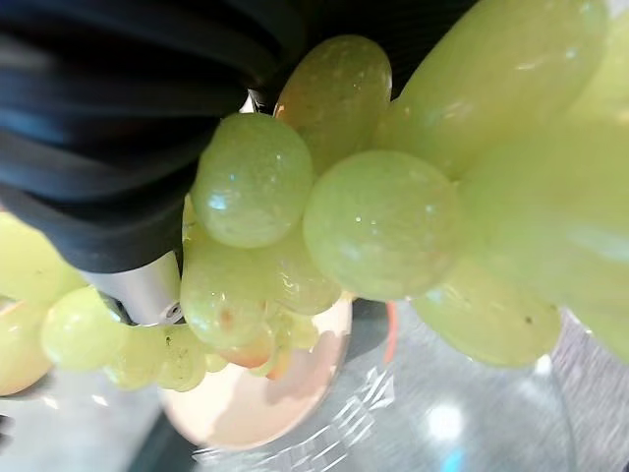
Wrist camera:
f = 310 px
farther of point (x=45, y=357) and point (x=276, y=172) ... Point (x=45, y=357)
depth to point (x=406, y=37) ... 75 mm
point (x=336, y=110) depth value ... 82 mm
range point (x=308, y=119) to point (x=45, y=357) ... 141 mm
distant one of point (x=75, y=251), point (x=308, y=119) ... Point (x=308, y=119)
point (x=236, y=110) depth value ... 67 mm
